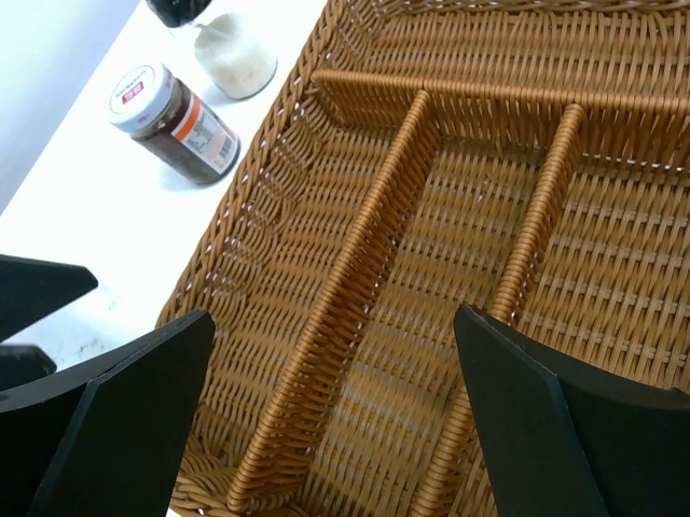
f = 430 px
Looking at this photo, what's the depth of point (372, 451)? Answer in cm. Answer in JSON.
Answer:
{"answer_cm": 23.9}
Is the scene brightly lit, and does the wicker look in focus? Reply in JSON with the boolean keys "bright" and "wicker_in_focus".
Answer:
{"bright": true, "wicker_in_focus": true}
Work out how far the spot at pixel (173, 119) is from point (323, 456). Answer in cm. Answer in JSON.
Answer:
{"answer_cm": 26.7}
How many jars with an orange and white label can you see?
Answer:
There is one jar with an orange and white label.
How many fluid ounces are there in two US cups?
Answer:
Two US cups hold 16 US fluid ounces.
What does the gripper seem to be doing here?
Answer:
Reaching over an empty wicker basket
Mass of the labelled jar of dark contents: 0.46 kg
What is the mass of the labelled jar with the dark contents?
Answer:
The labelled jar has a mass of 0.46 kg.
